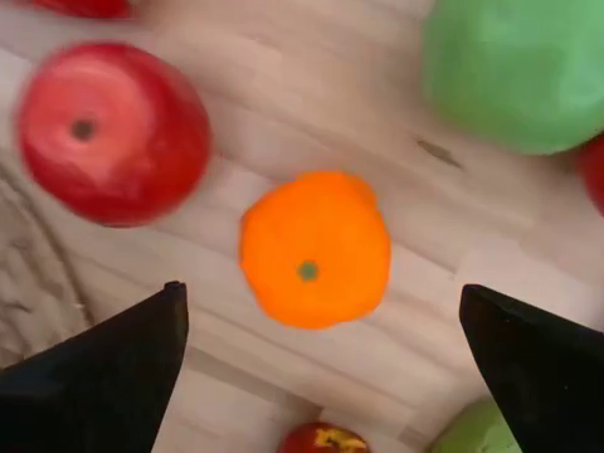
Do you see an orange fruit anywhere? Reply YES or NO.
YES
Report the depth difference of the surface at (96,141) with respect to the surface at (599,42). In metres, please. Leave out the unit.
0.026
Is the red apple @ (115,132) nearer than 0.2 m to the camera or not? Reply YES or NO. Don't guess: give 'none' if it isn't shown.
YES
